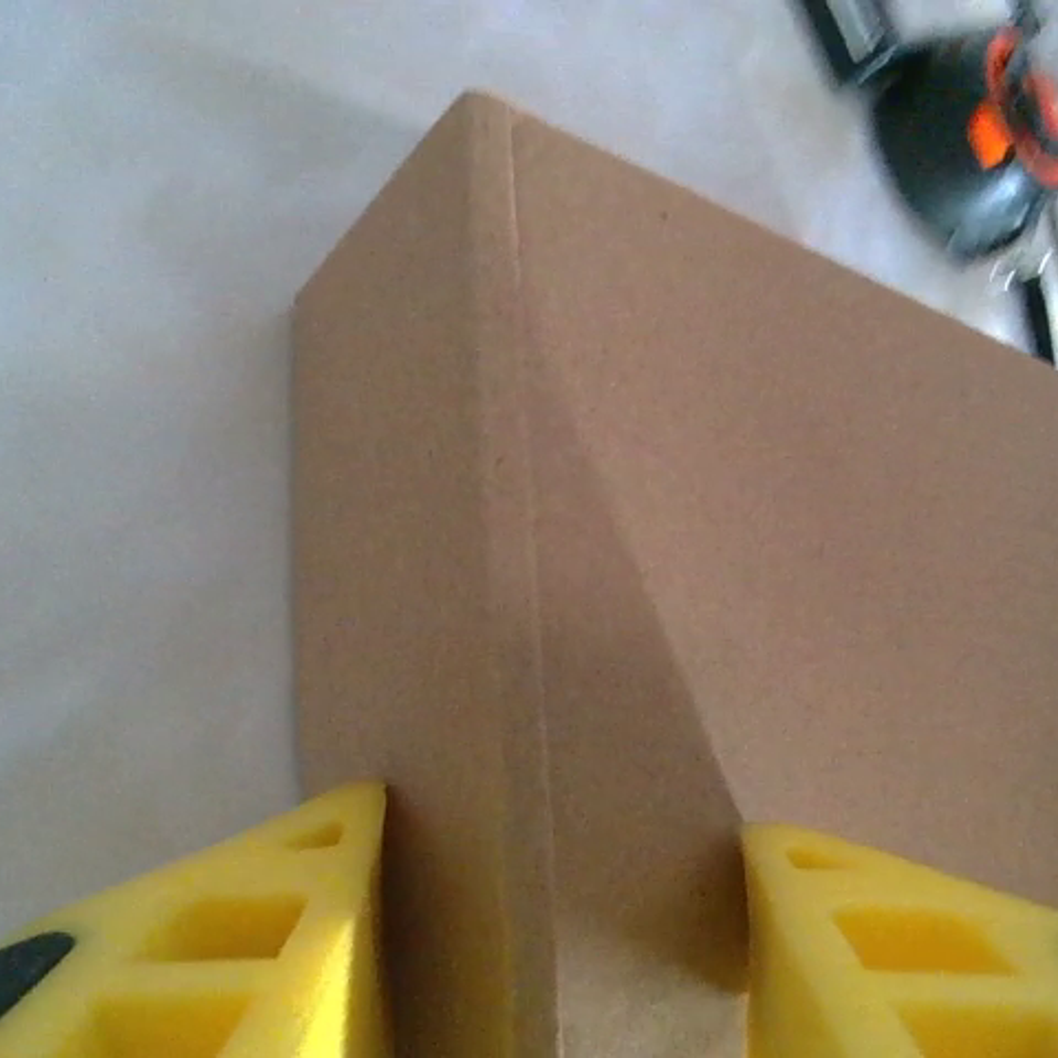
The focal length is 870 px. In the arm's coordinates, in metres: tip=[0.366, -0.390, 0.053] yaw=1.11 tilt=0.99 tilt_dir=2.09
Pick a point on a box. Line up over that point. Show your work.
Box: pixel (693, 538)
Going straight down, the gripper lands at: (574, 852)
Gap right in the image ≈ 0.005 m
Gap up in the image ≈ 0.034 m
Image right, in the arm's axes = (cos(yaw), sin(yaw)) = (cos(1.11), sin(1.11)) = (0.445, 0.896)
Image up, in the arm's axes = (-sin(yaw), cos(yaw)) = (-0.896, 0.445)
Move = gap right × image right + gap up × image up = 0.005 × (0.445, 0.896) + 0.034 × (-0.896, 0.445) = (-0.028, 0.020) m
Target = tip + move = (0.366, -0.390) + (-0.028, 0.020) = (0.338, -0.370) m
Distance to move = √((-0.028)² + 0.020²) = 0.034 m
Lined up already (within 0.02 m)? 0.034 ≥ 0.02, so no
